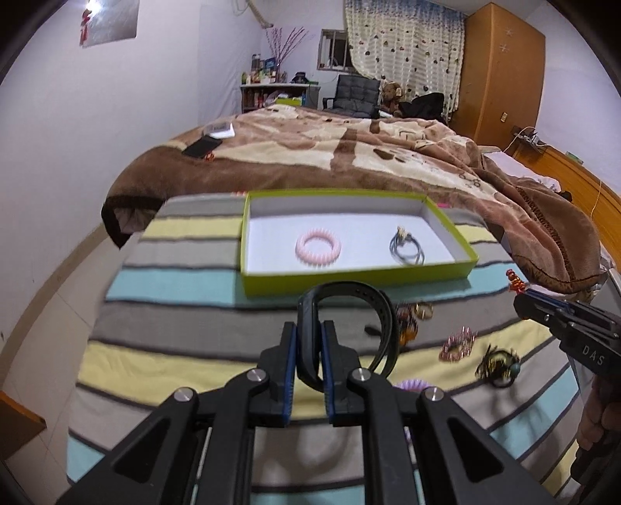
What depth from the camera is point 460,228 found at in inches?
13.69

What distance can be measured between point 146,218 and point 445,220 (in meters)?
0.78

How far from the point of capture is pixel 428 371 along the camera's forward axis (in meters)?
0.17

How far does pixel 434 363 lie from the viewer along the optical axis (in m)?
0.18

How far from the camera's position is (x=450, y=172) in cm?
77.8

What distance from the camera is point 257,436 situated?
131 millimetres

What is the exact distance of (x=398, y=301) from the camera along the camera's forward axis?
229 millimetres

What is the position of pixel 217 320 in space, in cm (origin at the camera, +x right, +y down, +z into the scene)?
(-8.0, 4.7, 19.8)

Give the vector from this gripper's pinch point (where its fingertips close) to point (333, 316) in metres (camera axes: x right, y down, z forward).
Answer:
(0.024, 0.010, 0.080)

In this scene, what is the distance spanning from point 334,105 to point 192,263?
8.084 ft

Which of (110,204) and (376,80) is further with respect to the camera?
(376,80)

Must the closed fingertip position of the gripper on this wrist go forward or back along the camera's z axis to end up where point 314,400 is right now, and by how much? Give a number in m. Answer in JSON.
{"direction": "forward", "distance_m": 0.024}

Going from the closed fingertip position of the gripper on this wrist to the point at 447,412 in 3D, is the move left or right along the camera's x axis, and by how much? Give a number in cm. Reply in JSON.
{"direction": "right", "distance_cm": 4.1}

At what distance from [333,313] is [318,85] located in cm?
268.6

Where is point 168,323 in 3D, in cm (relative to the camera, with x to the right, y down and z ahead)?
(-12.7, 5.2, 18.7)

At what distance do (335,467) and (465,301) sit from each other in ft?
0.73

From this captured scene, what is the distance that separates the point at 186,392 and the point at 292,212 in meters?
0.29

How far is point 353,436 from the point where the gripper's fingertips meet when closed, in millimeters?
90

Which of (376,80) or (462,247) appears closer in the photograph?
(462,247)

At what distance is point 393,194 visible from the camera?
336 mm

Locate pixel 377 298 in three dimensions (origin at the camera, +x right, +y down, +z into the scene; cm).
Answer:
(3.9, 1.8, 12.9)

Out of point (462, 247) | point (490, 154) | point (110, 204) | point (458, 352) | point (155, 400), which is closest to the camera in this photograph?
point (155, 400)

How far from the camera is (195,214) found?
0.31 m

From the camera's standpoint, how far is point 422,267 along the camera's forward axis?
0.23m

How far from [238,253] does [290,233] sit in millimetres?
70

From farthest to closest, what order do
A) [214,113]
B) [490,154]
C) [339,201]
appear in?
[214,113], [490,154], [339,201]

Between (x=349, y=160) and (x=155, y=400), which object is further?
(x=349, y=160)
